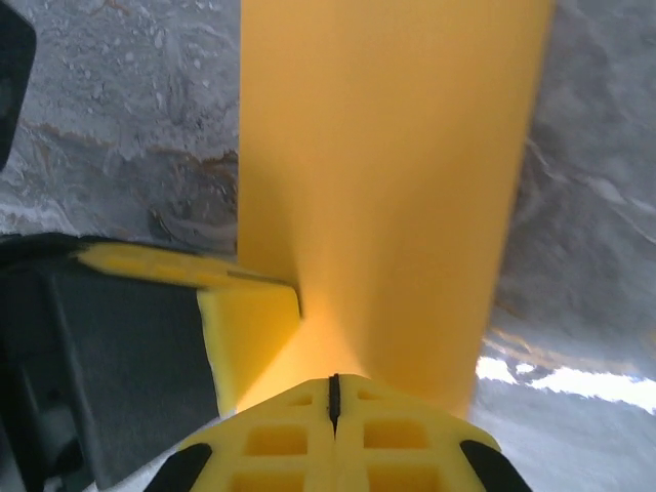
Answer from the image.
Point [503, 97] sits four inches from the camera.
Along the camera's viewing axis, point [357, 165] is four inches out.
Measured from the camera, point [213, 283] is four inches away.
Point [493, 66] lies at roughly four inches from the camera.
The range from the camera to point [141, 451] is four inches.
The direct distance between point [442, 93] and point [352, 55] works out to one inch.
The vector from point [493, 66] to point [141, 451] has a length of five inches.
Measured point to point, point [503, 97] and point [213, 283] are three inches apart.
